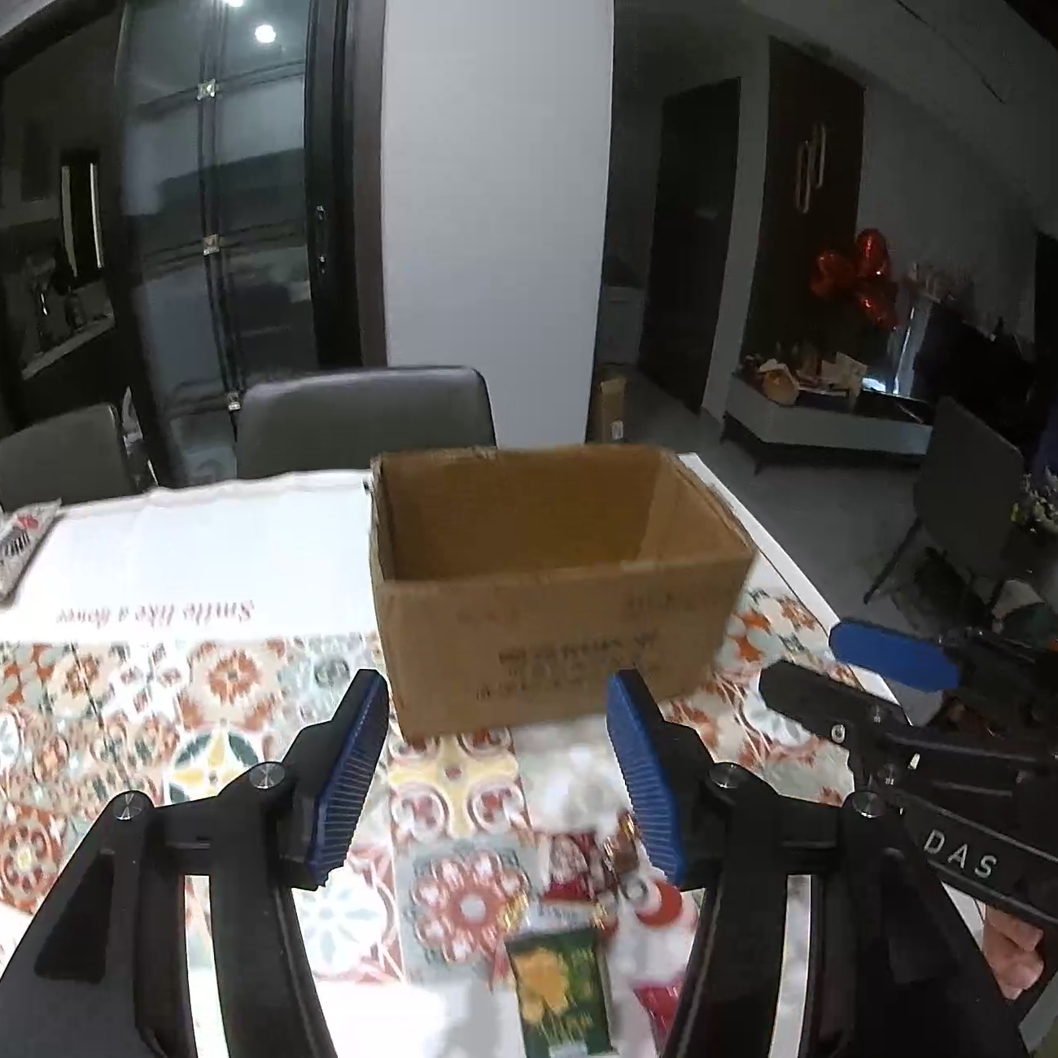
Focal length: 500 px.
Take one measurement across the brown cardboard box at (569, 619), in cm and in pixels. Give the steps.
Actual size ≈ 19.7 cm
Edge pixels: (549, 450), (581, 713)
Size in pixels = sqrt((581 - 549)^2 + (713 - 450)^2) = 265 px
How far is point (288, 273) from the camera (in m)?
1.16
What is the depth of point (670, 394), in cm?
300.9
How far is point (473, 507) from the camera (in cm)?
39.1
